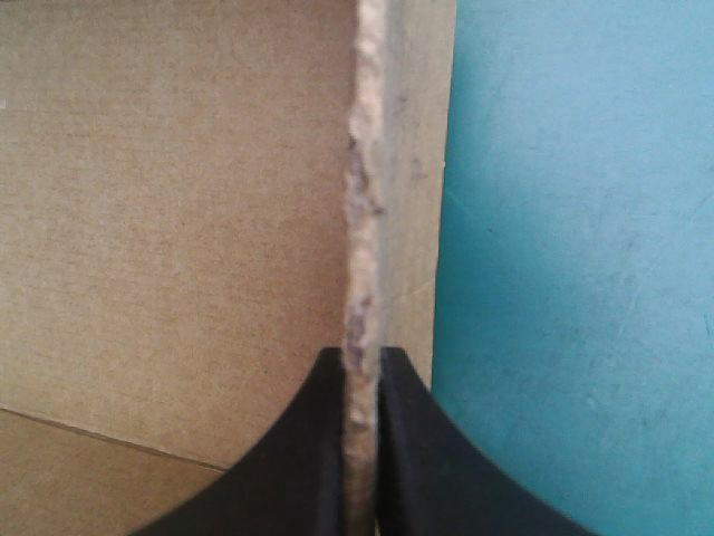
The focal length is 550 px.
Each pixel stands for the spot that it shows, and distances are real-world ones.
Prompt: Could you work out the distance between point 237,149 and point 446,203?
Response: That's roughly 3.3 inches.

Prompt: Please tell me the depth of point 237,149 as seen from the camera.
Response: Approximately 7.8 inches.

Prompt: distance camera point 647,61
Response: The camera is 7.8 inches from point 647,61.

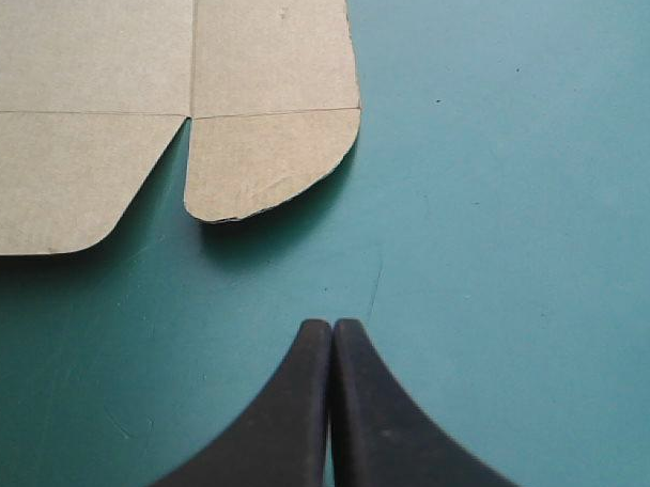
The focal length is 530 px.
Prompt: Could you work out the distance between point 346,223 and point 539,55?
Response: That's roughly 6.6 inches.

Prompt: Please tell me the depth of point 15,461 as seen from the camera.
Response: Approximately 8.7 inches.

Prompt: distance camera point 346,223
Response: The camera is 10.6 inches from point 346,223.

